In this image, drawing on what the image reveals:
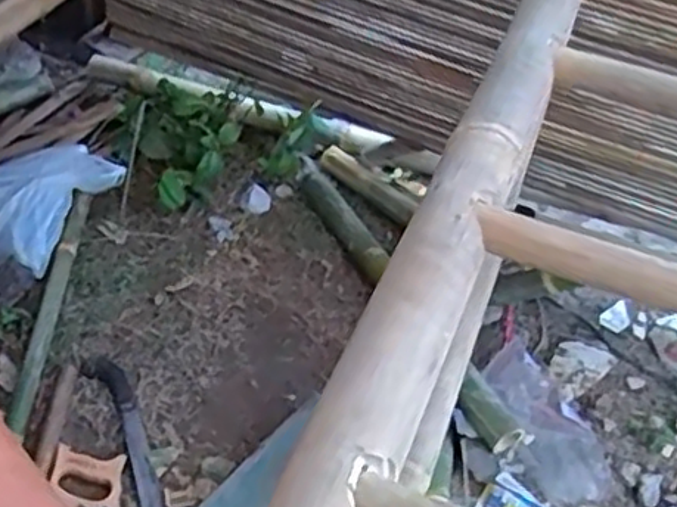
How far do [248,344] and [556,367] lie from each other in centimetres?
63.7

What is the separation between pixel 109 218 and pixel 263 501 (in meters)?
0.790

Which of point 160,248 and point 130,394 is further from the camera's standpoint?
point 160,248

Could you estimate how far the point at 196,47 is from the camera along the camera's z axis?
2091mm

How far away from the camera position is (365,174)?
6.756 ft

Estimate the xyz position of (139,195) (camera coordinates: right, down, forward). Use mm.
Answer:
(-462, -135, 2005)

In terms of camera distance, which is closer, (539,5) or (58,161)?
(539,5)

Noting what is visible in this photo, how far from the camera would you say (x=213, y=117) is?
1935 millimetres

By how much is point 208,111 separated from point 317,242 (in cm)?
38.1

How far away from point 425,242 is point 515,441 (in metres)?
0.994

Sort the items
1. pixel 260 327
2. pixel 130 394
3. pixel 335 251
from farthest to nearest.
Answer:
1. pixel 335 251
2. pixel 260 327
3. pixel 130 394

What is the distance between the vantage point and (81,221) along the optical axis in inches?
74.40

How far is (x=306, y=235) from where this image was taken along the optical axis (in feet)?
6.441

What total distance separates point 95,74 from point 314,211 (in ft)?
2.420

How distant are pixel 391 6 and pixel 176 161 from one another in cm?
63.6

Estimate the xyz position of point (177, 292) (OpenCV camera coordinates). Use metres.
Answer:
(-0.332, 0.081, 1.784)

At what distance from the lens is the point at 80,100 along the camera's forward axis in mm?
2179

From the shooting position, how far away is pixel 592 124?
174.2 cm

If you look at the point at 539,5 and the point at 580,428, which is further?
the point at 580,428

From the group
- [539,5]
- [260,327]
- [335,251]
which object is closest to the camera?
[539,5]

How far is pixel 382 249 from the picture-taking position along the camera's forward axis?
1908 millimetres

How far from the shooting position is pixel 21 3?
1869 mm

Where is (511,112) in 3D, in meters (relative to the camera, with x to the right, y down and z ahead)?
(0.168, -0.138, 0.854)
